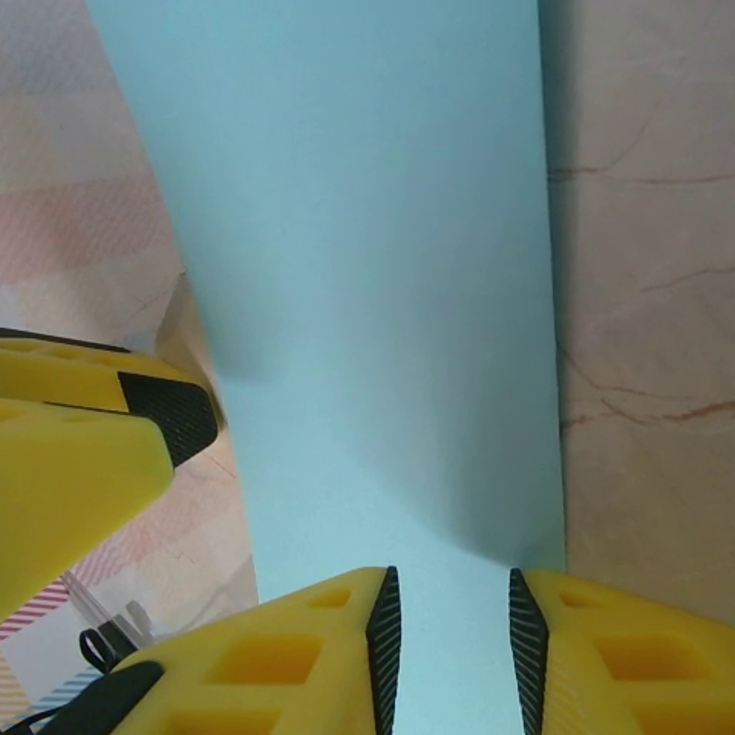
Along the gripper's forward direction, how far do the fingertips have left to the paper at (363,230)? Measure in mm. Answer in a sentence.
Along the tool axis, the paper at (363,230) sits beyond the tool tip by 19 mm.

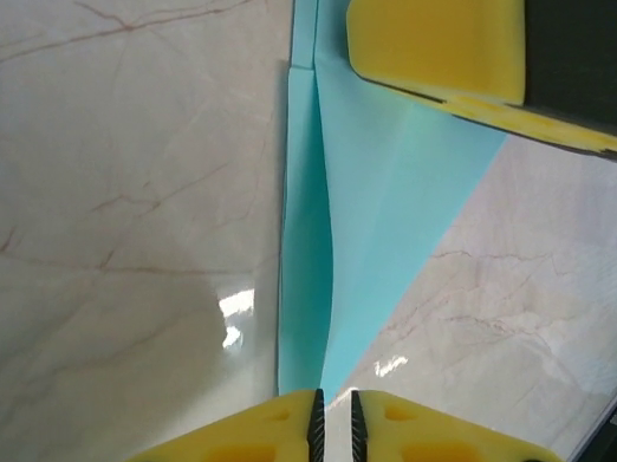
Along the gripper's forward direction, how far do the fingertips have left to the paper at (364,225)? Measure in mm. Answer in a sentence.
Along the tool axis, the paper at (364,225) sits beyond the tool tip by 43 mm.

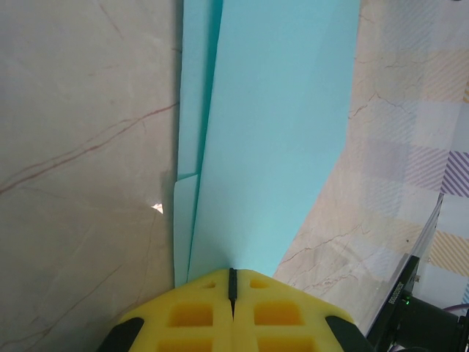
Along the gripper's forward direction, how far do the fingertips have left to the folded layers at (271,132)? Measure in mm. Answer in a sentence.
Along the tool axis, the folded layers at (271,132) sit beyond the tool tip by 21 mm.

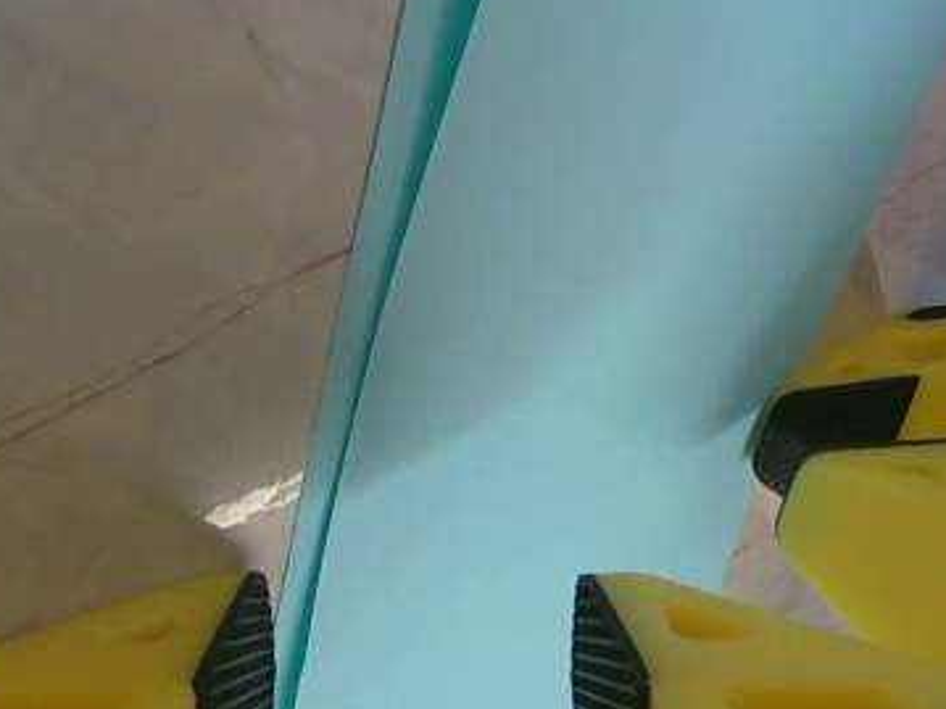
Along the gripper's forward direction, how far do the fingertips have left to the paper at (689,125)? Measure in mm. Answer in a sentence.
Along the tool axis, the paper at (689,125) sits beyond the tool tip by 35 mm.

